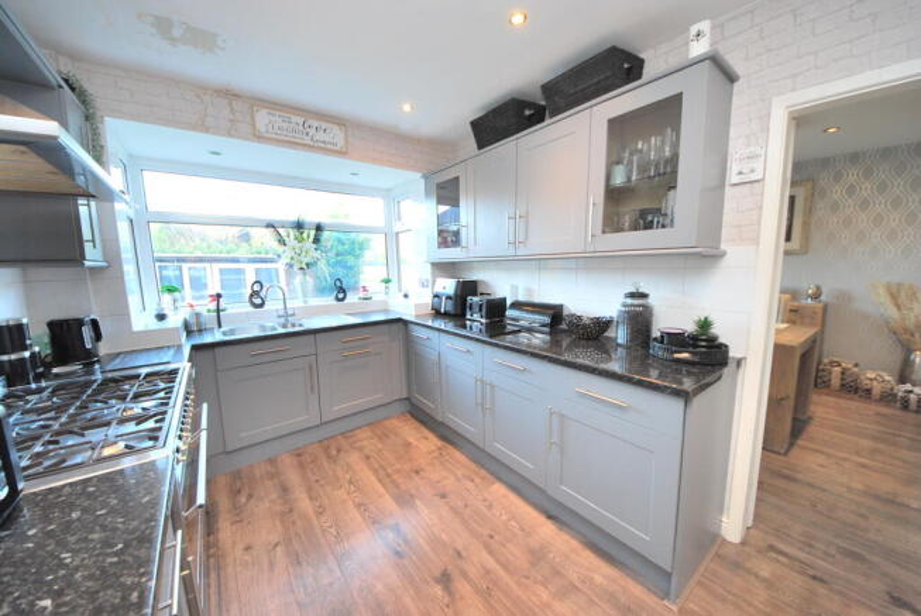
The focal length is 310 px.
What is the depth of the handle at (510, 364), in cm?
177.1
